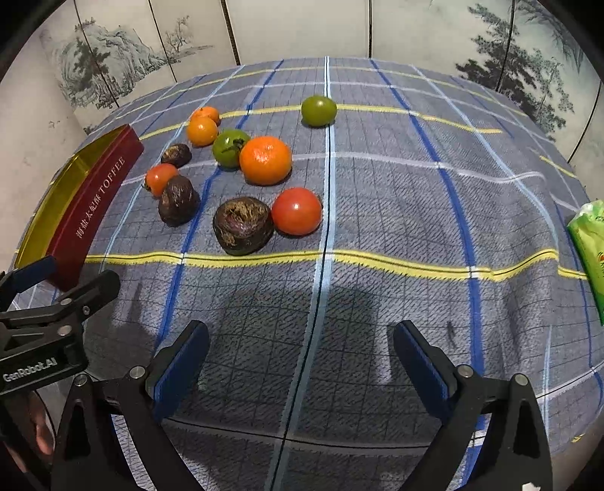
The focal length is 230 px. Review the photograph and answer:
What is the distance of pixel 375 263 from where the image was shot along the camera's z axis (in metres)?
0.139

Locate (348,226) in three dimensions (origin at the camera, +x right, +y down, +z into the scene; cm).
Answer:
(3.3, -2.0, 15.5)

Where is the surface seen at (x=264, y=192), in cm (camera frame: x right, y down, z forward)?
(-2.8, -5.0, 17.5)

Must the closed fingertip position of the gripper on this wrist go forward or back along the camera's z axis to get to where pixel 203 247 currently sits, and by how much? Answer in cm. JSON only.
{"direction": "forward", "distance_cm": 2.9}

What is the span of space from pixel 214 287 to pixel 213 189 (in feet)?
0.297

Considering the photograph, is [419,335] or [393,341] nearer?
[419,335]

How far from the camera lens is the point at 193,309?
13.6 centimetres

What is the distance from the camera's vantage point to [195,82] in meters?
0.406

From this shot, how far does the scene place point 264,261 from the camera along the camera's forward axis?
0.148 m

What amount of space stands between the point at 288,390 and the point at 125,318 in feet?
0.435

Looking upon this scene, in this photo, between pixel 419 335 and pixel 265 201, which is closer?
pixel 419 335

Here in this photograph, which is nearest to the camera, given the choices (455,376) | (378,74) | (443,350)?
(455,376)

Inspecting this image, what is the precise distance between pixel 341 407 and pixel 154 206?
0.227 meters

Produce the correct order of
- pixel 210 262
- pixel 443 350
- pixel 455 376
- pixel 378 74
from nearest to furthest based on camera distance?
pixel 455 376 → pixel 443 350 → pixel 210 262 → pixel 378 74

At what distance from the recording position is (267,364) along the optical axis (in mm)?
117

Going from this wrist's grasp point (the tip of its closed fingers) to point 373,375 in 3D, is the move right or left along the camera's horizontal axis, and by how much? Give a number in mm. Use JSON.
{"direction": "right", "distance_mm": 38}

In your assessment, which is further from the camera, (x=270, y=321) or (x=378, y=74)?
(x=378, y=74)

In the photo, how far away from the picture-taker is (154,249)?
0.535 feet

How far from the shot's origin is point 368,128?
21.5 cm

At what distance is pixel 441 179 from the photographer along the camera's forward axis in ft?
0.560

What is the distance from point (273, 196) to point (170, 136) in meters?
0.227

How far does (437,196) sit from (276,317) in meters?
0.155

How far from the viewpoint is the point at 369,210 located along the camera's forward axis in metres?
0.160

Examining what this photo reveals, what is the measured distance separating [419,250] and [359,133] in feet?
0.467

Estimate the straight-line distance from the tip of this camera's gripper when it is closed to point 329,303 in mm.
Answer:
18

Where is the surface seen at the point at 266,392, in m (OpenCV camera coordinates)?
(-0.018, 0.074, 0.109)

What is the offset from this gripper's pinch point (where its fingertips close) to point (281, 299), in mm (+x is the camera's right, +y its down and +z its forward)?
(-12, -11, 5)
